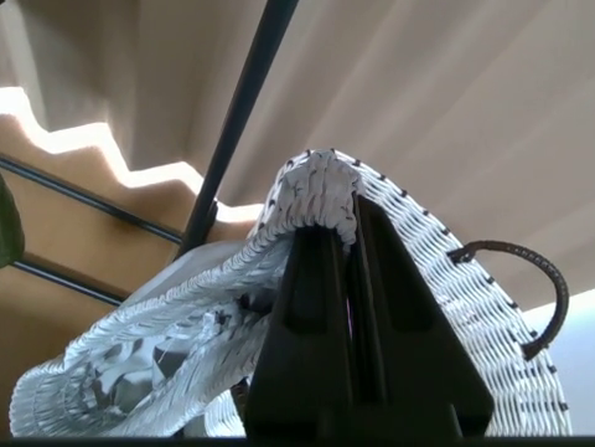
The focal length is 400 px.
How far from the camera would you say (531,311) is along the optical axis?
960mm

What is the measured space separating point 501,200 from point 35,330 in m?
0.835

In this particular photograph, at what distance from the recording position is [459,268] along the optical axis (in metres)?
0.497

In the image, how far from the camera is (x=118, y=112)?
77.0cm

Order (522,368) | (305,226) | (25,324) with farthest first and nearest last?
(25,324) > (522,368) > (305,226)

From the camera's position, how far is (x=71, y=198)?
0.776 meters

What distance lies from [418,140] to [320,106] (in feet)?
0.550

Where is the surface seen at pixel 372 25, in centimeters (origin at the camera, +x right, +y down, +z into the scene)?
(9.4, -24.6, 49.4)

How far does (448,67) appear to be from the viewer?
0.523m

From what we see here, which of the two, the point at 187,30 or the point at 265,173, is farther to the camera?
the point at 265,173

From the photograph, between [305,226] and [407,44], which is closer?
[305,226]

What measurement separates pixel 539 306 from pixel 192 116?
88.9 centimetres

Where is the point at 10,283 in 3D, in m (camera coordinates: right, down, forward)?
(-0.478, 0.101, 0.683)

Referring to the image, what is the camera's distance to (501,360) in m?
0.489

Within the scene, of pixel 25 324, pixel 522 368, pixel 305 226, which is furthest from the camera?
pixel 25 324

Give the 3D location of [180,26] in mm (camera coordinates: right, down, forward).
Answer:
(-163, -276, 568)

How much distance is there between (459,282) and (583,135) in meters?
0.302

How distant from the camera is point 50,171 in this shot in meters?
0.777

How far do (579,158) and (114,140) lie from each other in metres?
0.861

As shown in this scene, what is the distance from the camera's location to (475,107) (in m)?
0.568

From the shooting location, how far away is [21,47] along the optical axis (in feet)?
2.145
